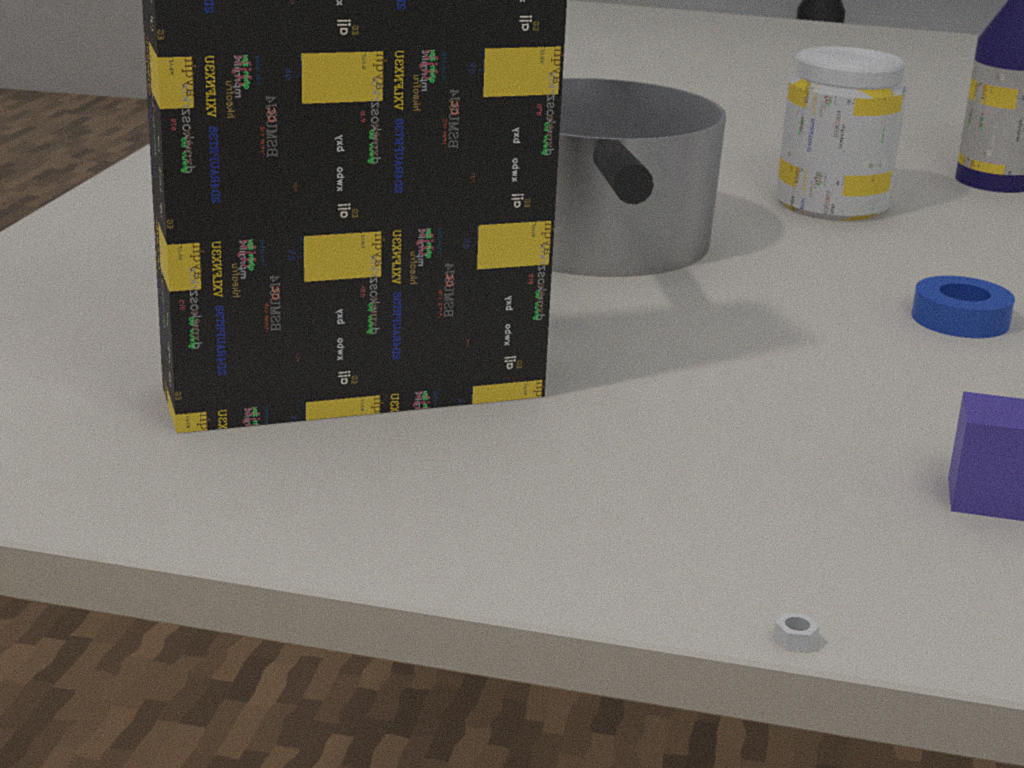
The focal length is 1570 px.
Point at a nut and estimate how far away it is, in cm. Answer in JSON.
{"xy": [796, 632], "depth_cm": 64.5}
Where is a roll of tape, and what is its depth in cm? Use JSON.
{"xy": [963, 306], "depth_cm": 97.2}
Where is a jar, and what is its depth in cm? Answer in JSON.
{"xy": [841, 133], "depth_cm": 115.1}
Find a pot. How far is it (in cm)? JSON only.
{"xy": [673, 163], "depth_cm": 102.7}
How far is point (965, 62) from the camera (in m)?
1.724
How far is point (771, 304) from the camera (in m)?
1.015
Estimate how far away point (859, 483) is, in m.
0.789
